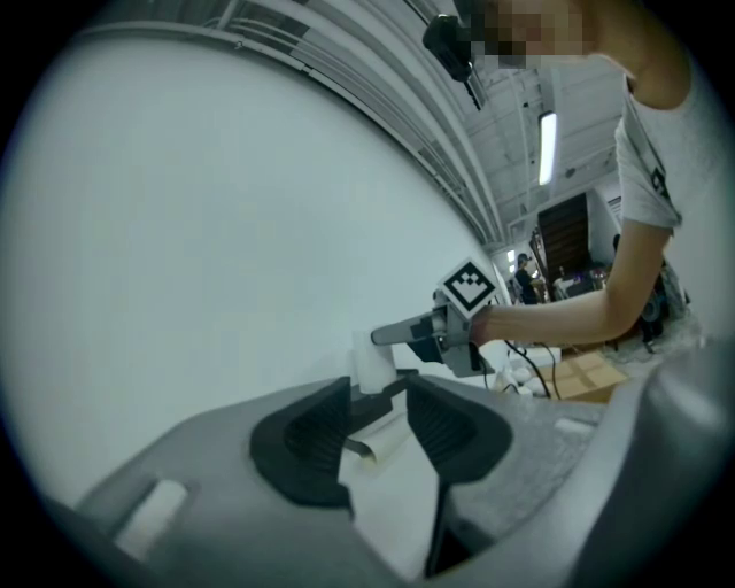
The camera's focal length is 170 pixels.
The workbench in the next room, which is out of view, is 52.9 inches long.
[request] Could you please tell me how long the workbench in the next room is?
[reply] The workbench in the next room is 52.9 inches long.
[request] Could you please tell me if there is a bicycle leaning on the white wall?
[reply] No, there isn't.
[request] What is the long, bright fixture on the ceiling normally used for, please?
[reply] Lighting the room.
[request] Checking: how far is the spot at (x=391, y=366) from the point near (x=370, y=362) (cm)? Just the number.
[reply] 3.6
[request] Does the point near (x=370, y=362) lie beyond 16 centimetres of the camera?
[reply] yep
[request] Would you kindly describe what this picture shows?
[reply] A fisheye view past a gripper's dark ribbed fingers shows a person in a light short-sleeved shirt using a hand-held device with a black-and-white marker to hold a white object, beside a large white surface in an industrial-looking room.
